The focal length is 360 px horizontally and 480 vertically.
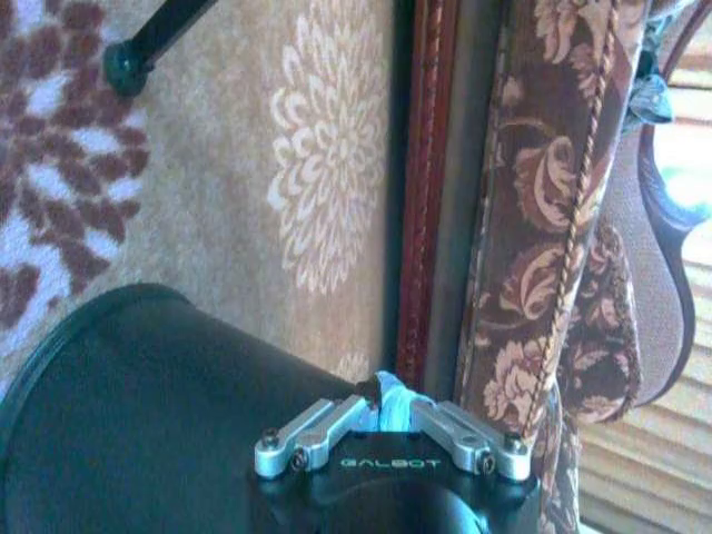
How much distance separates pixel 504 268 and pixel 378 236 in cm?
32.0

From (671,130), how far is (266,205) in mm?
2105

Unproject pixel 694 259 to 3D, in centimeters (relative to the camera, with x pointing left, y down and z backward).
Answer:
(-174.8, -4.5, -188.9)

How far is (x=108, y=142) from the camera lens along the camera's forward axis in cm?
32.4

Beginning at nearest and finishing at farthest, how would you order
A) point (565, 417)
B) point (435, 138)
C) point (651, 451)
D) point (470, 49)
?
point (470, 49), point (435, 138), point (565, 417), point (651, 451)

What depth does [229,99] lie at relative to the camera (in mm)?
439

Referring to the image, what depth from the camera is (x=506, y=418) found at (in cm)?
86.5

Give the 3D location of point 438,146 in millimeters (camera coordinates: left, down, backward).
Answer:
(-166, -200, -774)

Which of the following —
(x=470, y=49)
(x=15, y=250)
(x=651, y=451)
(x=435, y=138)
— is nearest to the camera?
(x=15, y=250)

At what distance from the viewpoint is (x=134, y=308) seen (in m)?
0.353

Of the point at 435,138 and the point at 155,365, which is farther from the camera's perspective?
the point at 435,138

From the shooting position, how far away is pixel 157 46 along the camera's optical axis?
0.294 m

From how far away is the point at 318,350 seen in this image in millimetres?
760

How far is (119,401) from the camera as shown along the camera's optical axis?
283mm

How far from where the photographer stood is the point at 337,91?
2.100 feet

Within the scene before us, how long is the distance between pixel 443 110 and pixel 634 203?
3.644 feet

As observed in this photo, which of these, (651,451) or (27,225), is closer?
(27,225)

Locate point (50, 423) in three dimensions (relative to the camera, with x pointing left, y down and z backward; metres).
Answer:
(0.246, 0.090, -0.286)

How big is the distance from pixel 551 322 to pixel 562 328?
0.039 meters

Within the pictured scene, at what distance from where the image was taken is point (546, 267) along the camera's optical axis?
0.707 meters

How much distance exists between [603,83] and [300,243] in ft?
1.753

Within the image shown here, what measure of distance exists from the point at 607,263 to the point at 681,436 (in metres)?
1.711

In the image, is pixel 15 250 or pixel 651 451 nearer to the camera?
pixel 15 250
